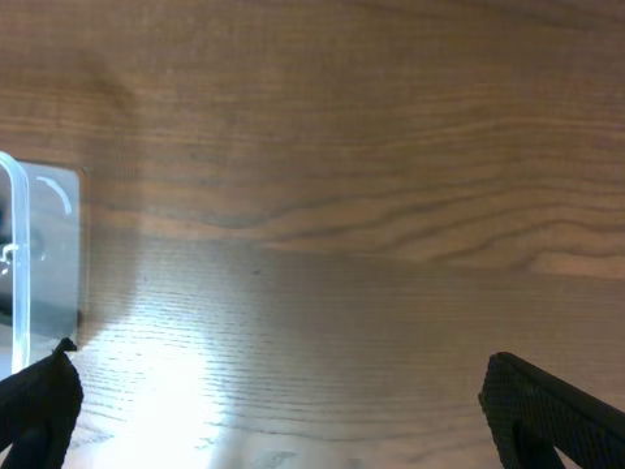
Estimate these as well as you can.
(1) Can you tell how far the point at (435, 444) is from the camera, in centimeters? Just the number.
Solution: 37.6
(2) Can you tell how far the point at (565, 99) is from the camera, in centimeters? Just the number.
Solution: 34.5
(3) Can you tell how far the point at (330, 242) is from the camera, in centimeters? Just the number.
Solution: 34.9
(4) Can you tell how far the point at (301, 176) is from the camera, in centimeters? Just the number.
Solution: 34.1
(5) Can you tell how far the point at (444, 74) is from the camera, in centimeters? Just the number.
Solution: 33.8
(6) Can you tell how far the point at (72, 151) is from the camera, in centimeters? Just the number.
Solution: 33.0
